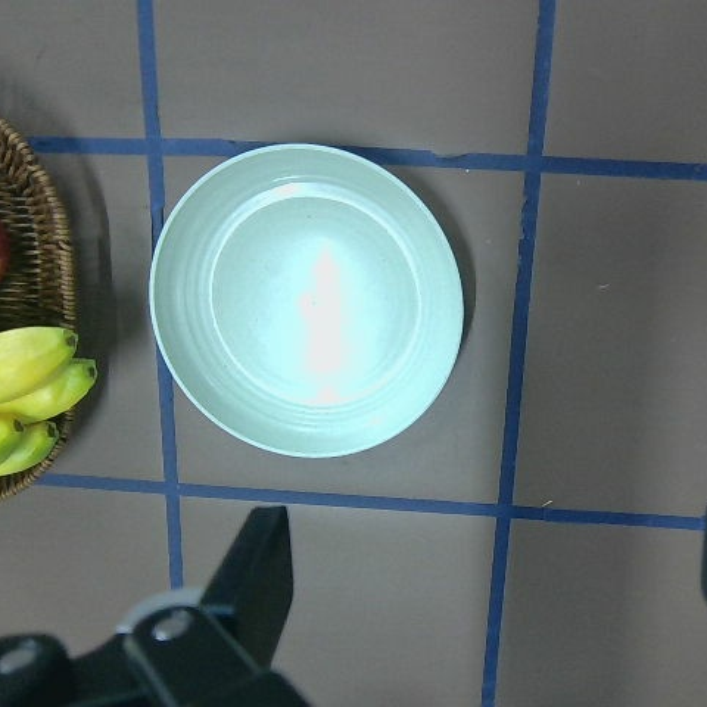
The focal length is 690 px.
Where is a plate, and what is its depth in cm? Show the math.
Position in the image: (308, 302)
Opposite edges: (192, 187), (420, 415)
Span in the image = sqrt((420 - 192)^2 + (415 - 187)^2) = 322 px
Physical span: about 19.7 cm
Depth = focal length * physical span / span in the image = 690 * 19.7 / 322 = 42.2 cm
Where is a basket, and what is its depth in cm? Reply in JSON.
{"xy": [3, 176], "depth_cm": 43.3}
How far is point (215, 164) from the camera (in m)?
0.43
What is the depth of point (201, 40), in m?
0.41
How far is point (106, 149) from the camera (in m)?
0.43
